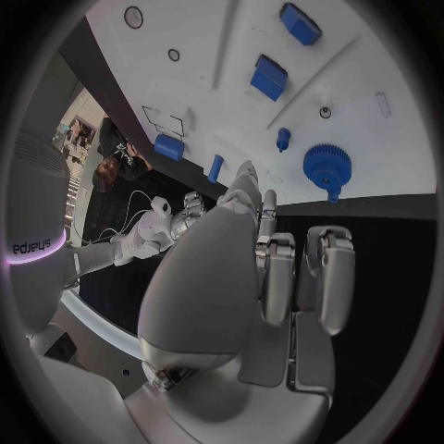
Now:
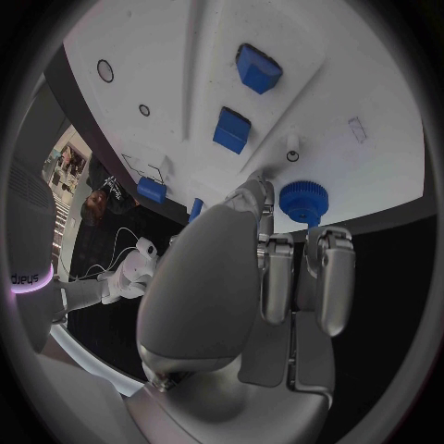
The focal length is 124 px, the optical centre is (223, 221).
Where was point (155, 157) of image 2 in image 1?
[178, 108]
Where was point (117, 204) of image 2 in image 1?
[129, 170]
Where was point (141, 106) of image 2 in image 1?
[170, 51]
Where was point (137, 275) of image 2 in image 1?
[152, 233]
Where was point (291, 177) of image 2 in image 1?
[319, 138]
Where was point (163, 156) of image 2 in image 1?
[185, 108]
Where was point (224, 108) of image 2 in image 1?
[262, 56]
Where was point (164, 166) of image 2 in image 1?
[186, 119]
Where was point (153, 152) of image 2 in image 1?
[175, 103]
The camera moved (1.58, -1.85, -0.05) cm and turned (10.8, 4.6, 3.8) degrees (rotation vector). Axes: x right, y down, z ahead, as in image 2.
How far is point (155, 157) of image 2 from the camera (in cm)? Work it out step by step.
Match in image 1: (178, 108)
Lens distortion: too large to triangulate
Estimated depth ≈ 14.7 cm
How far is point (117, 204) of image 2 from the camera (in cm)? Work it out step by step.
Match in image 1: (129, 170)
Lens distortion: too large to triangulate
Estimated depth ≈ 95.4 cm
